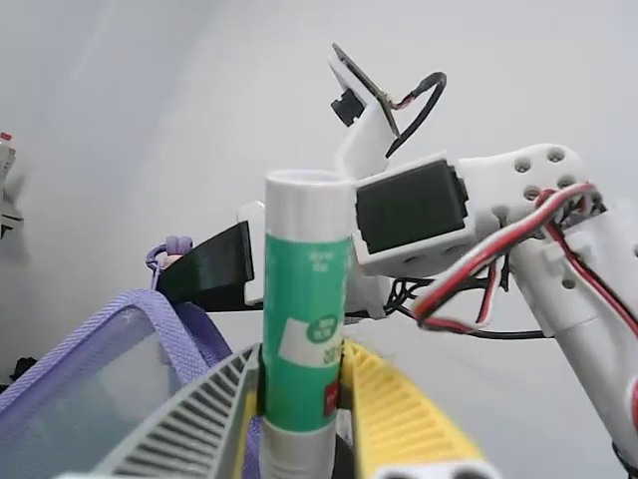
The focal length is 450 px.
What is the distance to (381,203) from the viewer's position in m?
0.173
